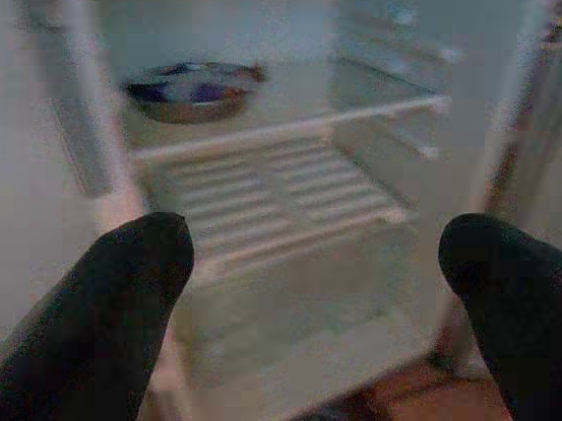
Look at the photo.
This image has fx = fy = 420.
Input: does the spot at pixel (x=185, y=197) sit closer to the lens than the spot at pixel (x=531, y=63) does
Output: nope
Input: If I drew a straight line from the spot at pixel (x=536, y=413) to the spot at pixel (x=134, y=398), how long would it be in cm? Leave out the unit.
Output: 7.1
Input: Need to know if the spot at pixel (x=474, y=256) is further from the camera than the spot at pixel (x=533, y=211).
Output: nope
Input: Would you say the spot at pixel (x=134, y=398) sits under 3 cm away from the camera?
Output: nope
